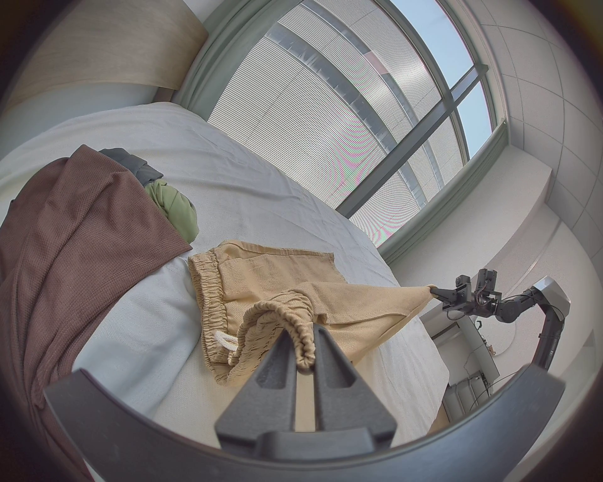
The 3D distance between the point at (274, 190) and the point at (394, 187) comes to 1.291 meters.
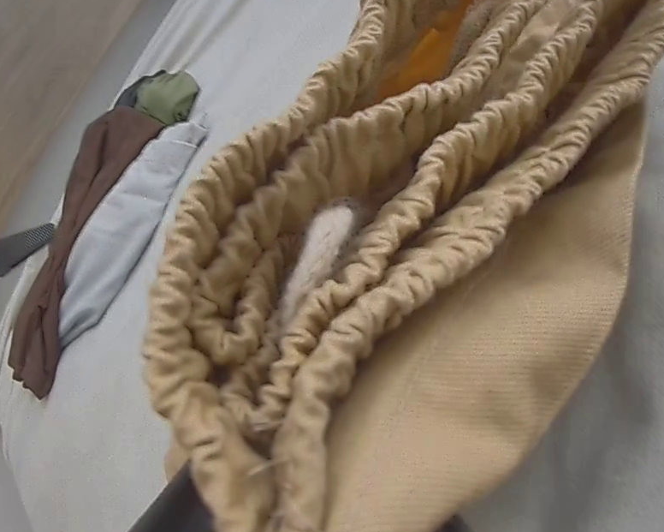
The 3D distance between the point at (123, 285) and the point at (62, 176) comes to 0.639 meters.
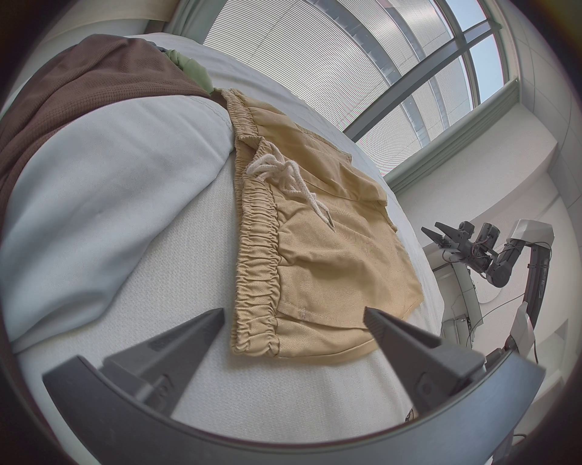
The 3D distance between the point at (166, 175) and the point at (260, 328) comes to 0.118 meters.
